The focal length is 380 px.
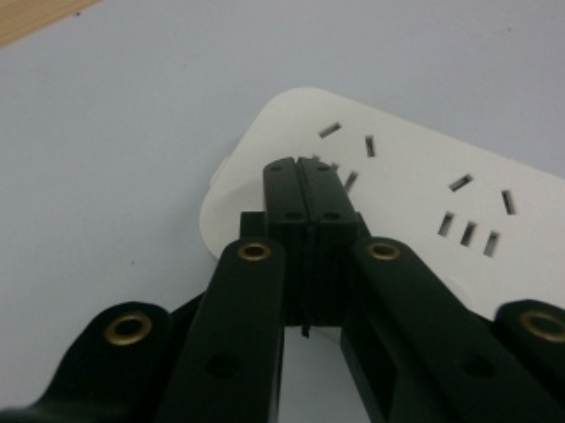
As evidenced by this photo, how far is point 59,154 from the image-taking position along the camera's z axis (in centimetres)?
16.4

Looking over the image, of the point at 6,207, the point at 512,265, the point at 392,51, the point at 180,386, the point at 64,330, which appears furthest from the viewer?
the point at 392,51

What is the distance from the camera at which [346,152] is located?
12.0cm

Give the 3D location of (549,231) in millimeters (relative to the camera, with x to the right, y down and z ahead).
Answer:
(74, 6, 107)

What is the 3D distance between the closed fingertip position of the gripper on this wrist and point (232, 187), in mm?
24

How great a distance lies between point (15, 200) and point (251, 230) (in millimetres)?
123

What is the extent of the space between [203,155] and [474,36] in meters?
0.14

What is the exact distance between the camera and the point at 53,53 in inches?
7.44

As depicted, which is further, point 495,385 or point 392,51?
point 392,51

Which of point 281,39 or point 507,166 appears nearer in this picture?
point 507,166

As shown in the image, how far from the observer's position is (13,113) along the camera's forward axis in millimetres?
175

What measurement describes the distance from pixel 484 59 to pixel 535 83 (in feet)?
0.08

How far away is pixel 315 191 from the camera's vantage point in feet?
0.30

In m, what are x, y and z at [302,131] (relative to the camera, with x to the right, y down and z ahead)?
(0.006, -0.026, 0.124)

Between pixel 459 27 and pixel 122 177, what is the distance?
16.7 centimetres

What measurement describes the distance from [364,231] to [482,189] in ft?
0.15

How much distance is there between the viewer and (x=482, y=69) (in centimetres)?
16.9

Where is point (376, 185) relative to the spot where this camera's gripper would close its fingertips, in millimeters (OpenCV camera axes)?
(22, -10, 3)

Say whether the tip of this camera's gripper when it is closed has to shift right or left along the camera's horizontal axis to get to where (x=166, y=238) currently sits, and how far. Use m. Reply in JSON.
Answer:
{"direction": "left", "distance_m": 0.051}

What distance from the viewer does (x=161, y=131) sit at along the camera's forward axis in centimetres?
16.6

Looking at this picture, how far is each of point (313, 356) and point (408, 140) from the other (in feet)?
0.25

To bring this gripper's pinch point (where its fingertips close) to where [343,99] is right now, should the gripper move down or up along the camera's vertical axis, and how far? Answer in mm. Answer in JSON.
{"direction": "up", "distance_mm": 39}

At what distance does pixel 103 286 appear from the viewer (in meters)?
0.14

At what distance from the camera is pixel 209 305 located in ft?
0.20

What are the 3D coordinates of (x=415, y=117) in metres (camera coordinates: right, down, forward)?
(0.055, -0.039, 0.161)

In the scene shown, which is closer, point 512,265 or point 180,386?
point 180,386

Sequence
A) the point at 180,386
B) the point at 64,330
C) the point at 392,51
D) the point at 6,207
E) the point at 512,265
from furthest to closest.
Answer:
the point at 392,51 → the point at 6,207 → the point at 64,330 → the point at 512,265 → the point at 180,386
